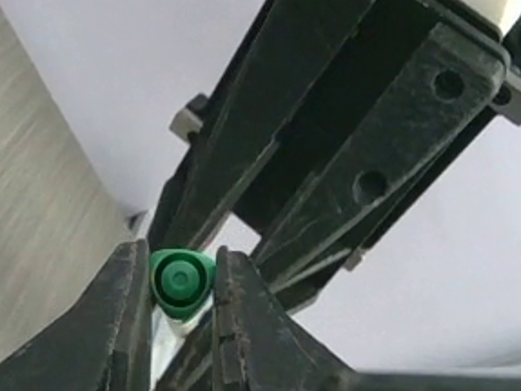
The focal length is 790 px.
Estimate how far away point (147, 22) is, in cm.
67.4
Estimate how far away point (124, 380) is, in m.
0.091
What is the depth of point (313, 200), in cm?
20.5
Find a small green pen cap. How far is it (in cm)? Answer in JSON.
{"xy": [180, 264], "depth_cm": 13.4}
